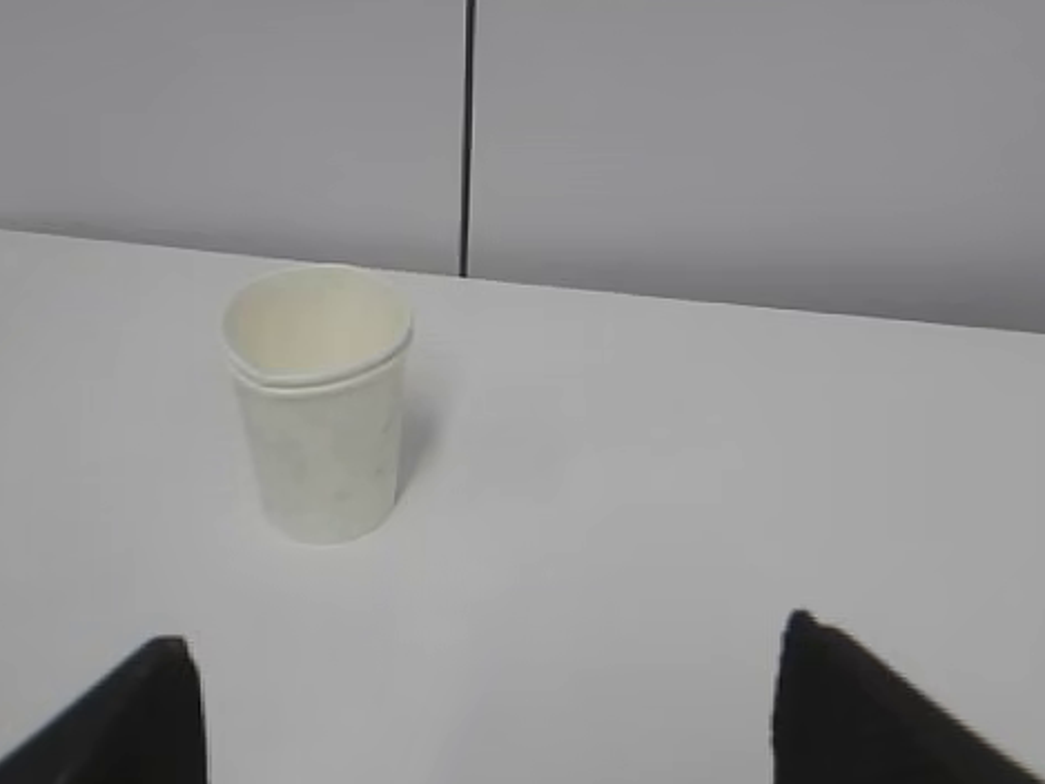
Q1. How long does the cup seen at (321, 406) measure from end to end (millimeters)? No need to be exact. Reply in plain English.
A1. It measures roughly 106 millimetres.

